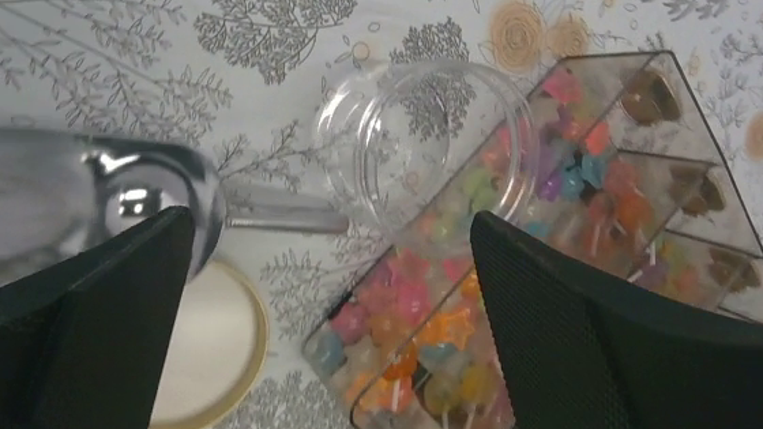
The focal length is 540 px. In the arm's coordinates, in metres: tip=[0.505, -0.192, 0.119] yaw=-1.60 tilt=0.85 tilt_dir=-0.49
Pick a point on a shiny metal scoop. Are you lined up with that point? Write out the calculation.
Shiny metal scoop: pixel (6, 203)
Where the gripper would land, going straight down: (229, 167)
Gap right in the image ≈ -0.088 m
Gap up in the image ≈ -0.009 m
Image right, in the arm's axes = (cos(yaw), sin(yaw)) = (cos(-1.60), sin(-1.60)) = (-0.029, -1.000)
Image up, in the arm's axes = (-sin(yaw), cos(yaw)) = (1.000, -0.029)
Move = gap right · image right + gap up · image up = -0.088 · (-0.029, -1.000) + (-0.009) · (1.000, -0.029) = (-0.006, 0.088) m
New position = tip + move = (0.505, -0.192) + (-0.006, 0.088) = (0.499, -0.104) m
Distance to move = √((-0.006)² + 0.088²) = 0.088 m
Lined up (within 0.02 m)? 0.088 ≥ 0.02, so no
